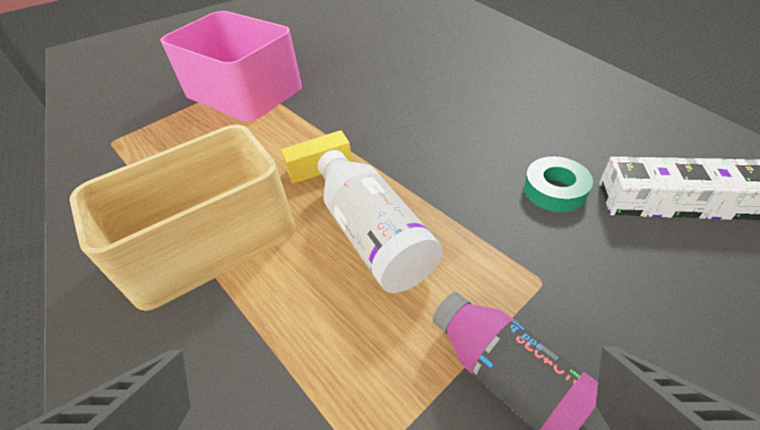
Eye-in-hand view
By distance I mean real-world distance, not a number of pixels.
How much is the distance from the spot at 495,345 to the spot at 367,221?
13.7 centimetres

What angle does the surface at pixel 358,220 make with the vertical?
46 deg

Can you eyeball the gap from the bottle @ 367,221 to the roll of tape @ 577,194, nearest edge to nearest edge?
12.7 centimetres

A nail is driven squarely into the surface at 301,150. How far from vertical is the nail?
0 deg

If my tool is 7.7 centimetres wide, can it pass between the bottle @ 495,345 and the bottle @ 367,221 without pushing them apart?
no

